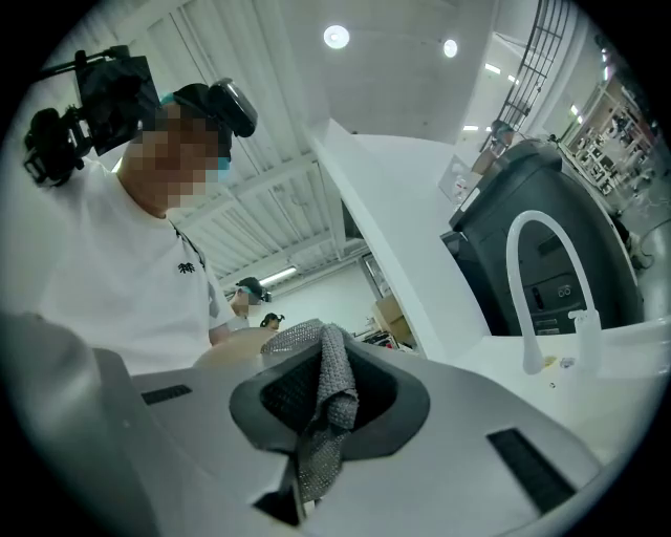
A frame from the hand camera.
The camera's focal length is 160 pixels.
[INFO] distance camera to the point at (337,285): 3614 millimetres.
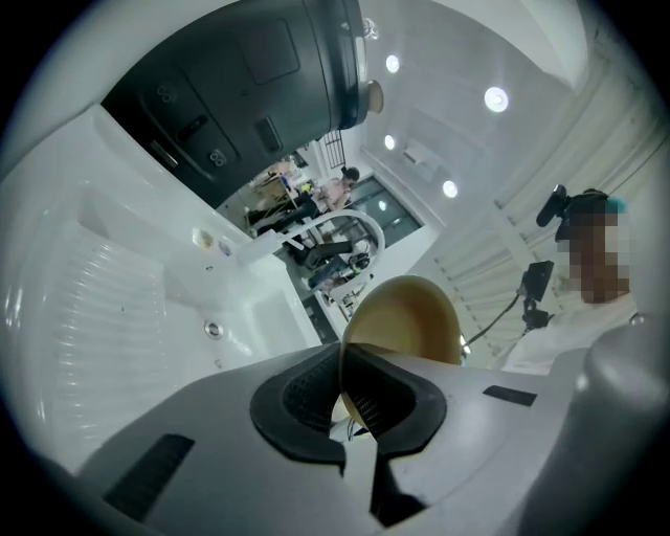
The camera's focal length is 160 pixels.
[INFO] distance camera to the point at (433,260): 2661 millimetres.
